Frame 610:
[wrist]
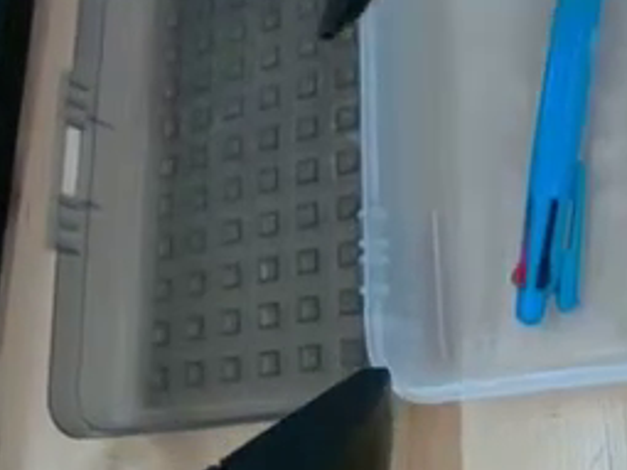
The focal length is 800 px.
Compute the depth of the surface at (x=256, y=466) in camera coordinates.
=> 76 mm.
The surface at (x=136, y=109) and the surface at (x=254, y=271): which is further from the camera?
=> The surface at (x=136, y=109).
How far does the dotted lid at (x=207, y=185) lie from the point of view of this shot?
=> 322 mm.
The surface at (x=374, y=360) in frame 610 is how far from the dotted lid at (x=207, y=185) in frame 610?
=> 125 mm.
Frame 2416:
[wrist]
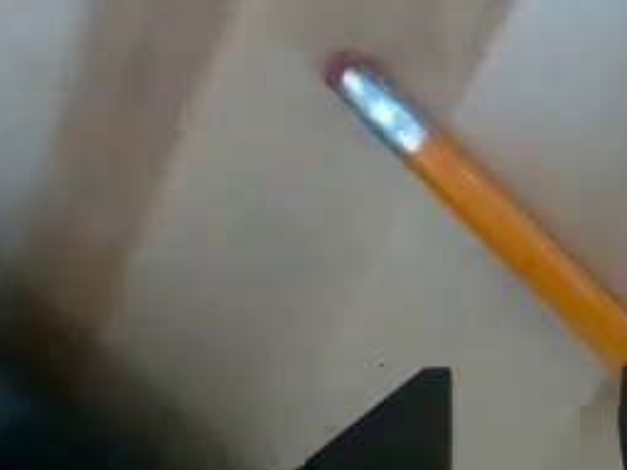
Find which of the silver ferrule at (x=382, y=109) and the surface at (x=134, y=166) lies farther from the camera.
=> The surface at (x=134, y=166).
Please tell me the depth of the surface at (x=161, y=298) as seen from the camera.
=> 170 mm.
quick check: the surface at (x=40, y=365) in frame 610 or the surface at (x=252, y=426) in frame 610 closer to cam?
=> The surface at (x=252, y=426) in frame 610.
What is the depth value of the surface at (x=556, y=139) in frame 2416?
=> 121 mm.
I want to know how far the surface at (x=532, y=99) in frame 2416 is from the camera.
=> 122 mm.
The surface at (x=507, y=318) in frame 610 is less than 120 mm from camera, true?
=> No.
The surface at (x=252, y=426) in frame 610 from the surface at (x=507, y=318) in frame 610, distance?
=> 102 mm.
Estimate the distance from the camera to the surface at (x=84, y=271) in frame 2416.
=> 179 mm.
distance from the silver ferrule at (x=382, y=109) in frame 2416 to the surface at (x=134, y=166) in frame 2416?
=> 57 mm.
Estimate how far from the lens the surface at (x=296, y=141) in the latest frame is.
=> 146 mm.
